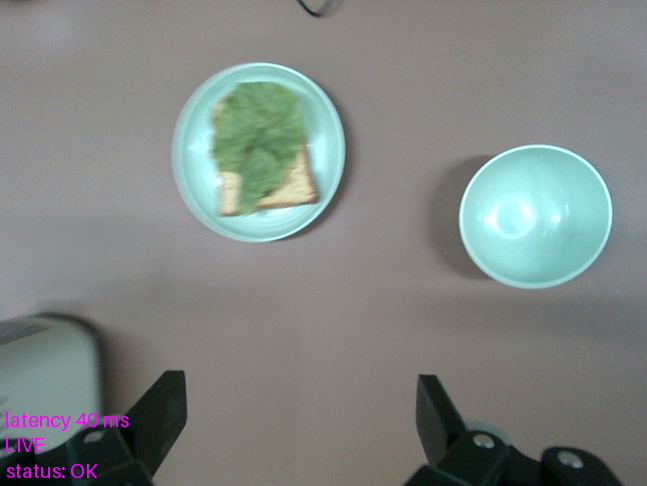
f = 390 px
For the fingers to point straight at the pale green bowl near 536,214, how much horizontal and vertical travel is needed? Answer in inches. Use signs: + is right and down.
(+9.0, -3.0)
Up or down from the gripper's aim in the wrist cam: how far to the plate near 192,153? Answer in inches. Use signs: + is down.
-5.8
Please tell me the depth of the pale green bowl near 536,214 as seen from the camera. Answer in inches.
16.0
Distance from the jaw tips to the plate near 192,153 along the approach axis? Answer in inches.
12.3
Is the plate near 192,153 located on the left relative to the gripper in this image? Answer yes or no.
yes
